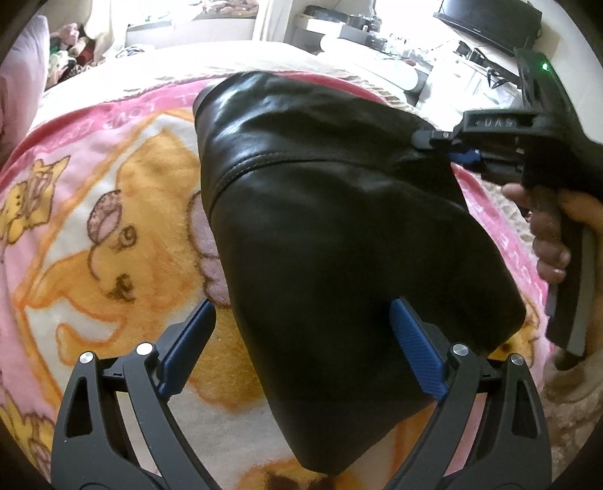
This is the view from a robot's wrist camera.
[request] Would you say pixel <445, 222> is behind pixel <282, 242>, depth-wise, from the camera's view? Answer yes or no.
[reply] yes
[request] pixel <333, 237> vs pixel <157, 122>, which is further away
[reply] pixel <157, 122>
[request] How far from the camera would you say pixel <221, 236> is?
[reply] 121 mm
